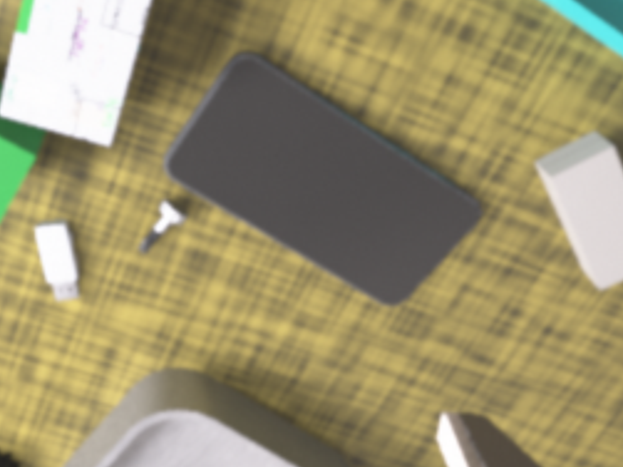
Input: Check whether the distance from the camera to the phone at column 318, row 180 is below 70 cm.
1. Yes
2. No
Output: 1
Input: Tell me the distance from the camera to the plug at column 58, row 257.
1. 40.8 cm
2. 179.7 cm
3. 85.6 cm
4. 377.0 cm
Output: 1
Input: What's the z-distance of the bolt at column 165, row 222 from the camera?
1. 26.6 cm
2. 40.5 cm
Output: 2
